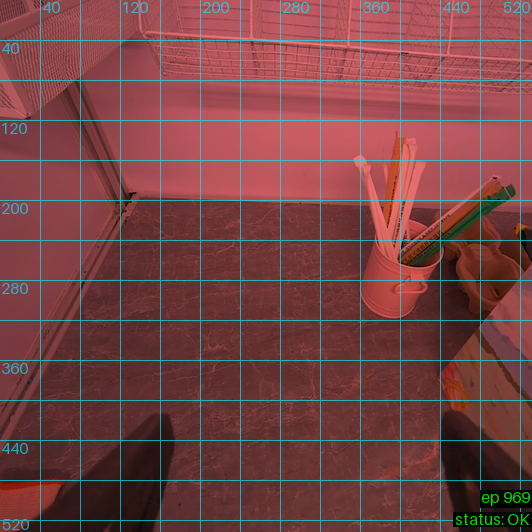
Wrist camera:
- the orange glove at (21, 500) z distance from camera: 0.298 m
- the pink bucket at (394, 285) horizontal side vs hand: right
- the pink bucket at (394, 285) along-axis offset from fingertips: 0.298 m
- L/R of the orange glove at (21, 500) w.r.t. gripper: left
